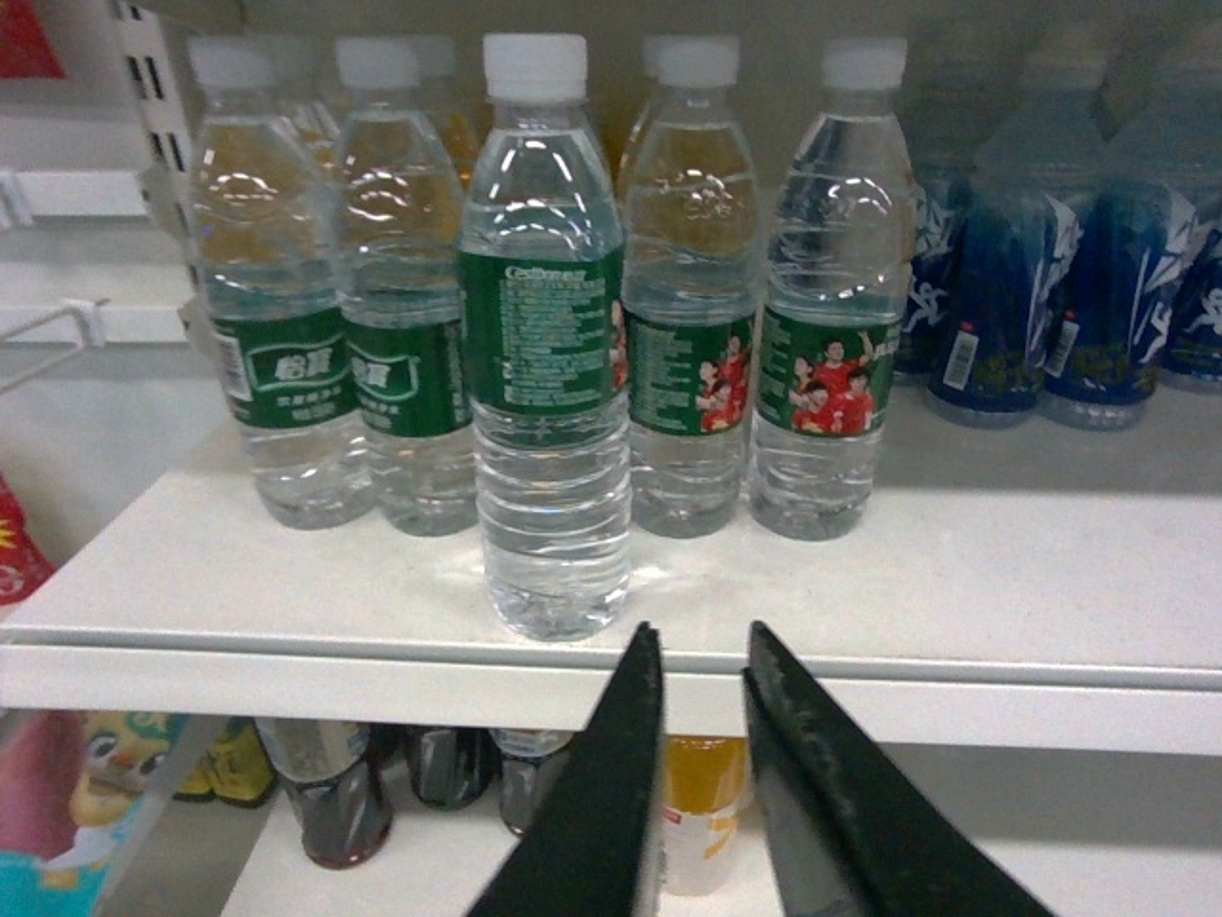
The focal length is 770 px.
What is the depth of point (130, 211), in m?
0.549
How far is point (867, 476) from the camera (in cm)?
37.9
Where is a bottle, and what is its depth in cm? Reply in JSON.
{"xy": [541, 243], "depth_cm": 24.4}
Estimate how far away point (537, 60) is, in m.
0.228
